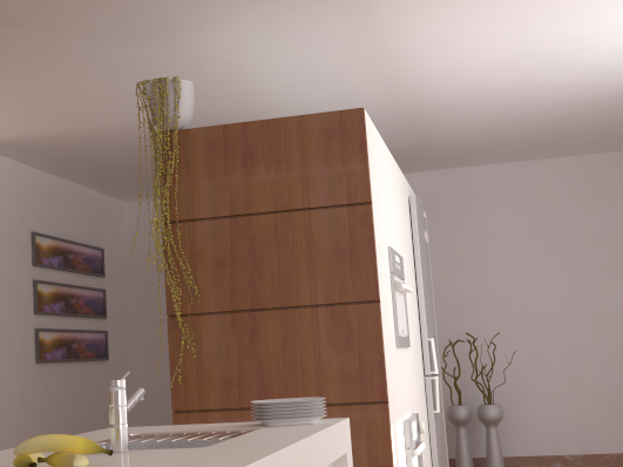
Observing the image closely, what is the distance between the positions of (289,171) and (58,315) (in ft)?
12.8

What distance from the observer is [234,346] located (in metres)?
4.32

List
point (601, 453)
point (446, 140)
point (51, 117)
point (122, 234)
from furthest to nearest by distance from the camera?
point (122, 234) → point (601, 453) → point (446, 140) → point (51, 117)

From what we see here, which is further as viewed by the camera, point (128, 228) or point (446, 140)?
point (128, 228)

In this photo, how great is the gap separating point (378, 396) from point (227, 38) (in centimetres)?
182

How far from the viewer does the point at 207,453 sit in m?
2.31

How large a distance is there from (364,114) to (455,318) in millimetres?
4780

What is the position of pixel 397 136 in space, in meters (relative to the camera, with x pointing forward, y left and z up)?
(7.46, -0.60, 0.69)

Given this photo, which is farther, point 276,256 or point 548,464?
point 548,464

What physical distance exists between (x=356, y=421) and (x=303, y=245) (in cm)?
74

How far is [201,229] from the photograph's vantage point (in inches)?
173

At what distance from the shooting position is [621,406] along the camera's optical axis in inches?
337

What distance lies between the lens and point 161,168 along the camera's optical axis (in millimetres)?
4444

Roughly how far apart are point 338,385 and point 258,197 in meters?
0.84

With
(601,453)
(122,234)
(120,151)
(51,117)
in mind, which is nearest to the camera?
(51,117)

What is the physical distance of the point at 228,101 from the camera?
6.05 m

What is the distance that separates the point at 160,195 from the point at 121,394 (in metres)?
2.03

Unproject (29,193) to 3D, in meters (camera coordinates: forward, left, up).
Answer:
(7.43, 2.05, 0.29)

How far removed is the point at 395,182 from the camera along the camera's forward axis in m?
5.52

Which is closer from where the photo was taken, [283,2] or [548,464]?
[283,2]

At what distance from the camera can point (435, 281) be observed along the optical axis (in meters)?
8.90

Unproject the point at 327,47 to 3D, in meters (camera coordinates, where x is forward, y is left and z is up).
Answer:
(5.15, -0.08, 0.92)

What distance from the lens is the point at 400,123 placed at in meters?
7.04
